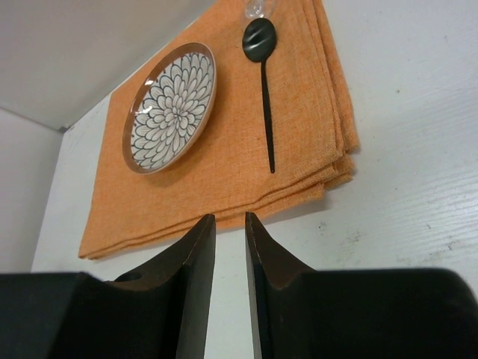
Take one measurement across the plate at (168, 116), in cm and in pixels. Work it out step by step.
True size ≈ 19.7 cm
Opposite edges: (143, 173), (199, 43)
Size in pixels = √((199 - 143)² + (173 - 43)²) = 142 px
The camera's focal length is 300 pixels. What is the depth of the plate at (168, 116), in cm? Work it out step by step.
Depth = focal length × true size / size in pixels = 300 × 19.7 / 142 = 41.6 cm
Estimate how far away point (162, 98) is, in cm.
48.1
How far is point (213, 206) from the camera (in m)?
0.322
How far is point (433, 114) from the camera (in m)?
0.230
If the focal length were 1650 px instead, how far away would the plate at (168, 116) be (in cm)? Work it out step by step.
Depth = focal length × true size / size in pixels = 1650 × 19.7 / 142 = 228.9 cm
